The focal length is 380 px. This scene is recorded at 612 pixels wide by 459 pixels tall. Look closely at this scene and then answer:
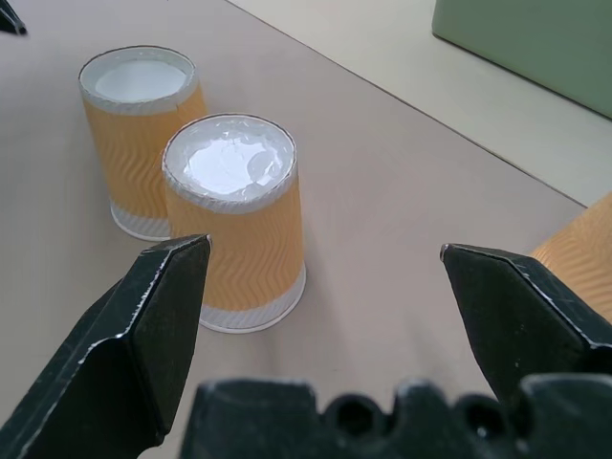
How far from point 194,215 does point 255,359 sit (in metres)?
0.08

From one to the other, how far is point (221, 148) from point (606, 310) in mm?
187

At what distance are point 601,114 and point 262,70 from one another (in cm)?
33.9

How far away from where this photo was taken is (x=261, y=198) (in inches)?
5.63

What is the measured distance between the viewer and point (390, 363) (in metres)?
0.19

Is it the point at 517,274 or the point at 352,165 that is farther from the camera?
the point at 352,165

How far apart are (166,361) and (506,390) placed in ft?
0.22

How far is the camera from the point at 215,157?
16.1cm

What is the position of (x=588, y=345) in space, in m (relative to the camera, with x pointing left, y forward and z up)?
(-0.045, 0.058, -0.018)

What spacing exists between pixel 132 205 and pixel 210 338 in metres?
0.09

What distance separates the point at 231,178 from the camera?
15.2 centimetres

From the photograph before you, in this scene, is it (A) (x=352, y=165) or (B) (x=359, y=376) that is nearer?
(B) (x=359, y=376)

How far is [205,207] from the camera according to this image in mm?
144

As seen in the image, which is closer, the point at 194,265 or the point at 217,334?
the point at 194,265

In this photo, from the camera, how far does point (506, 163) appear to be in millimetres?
312

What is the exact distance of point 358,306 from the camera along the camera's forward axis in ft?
0.70

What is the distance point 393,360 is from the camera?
0.19 meters

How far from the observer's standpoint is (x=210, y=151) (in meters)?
0.16

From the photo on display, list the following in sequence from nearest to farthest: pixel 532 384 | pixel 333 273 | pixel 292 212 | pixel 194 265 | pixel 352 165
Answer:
pixel 532 384 → pixel 194 265 → pixel 292 212 → pixel 333 273 → pixel 352 165

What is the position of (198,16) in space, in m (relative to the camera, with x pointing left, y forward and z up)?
(0.122, 0.448, 0.254)

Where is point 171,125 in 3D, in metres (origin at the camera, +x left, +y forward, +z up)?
(0.063, 0.184, 0.050)

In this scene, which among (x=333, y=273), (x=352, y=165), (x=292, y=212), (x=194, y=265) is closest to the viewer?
(x=194, y=265)

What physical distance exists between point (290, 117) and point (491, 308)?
0.27 meters
